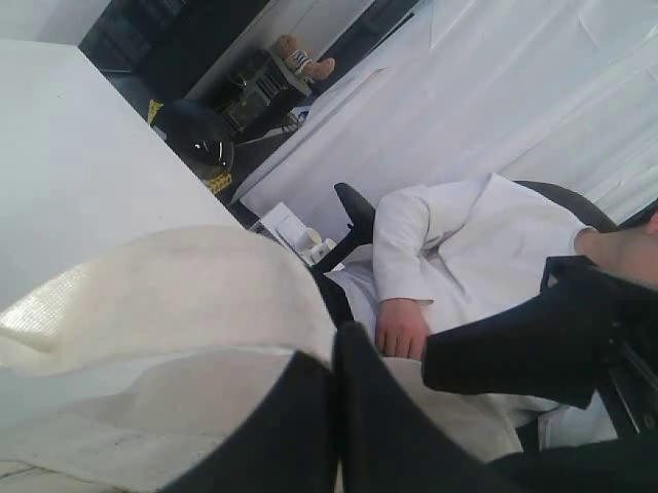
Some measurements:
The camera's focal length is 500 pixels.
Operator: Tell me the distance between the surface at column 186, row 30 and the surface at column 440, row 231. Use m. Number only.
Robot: 1.63
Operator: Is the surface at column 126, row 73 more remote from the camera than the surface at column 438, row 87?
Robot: yes
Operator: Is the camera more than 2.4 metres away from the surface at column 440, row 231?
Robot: no
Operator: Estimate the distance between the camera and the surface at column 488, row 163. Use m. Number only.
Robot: 1.72
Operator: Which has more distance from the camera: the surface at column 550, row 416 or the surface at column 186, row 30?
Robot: surface at column 186, row 30
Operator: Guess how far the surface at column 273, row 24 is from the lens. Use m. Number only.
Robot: 2.20
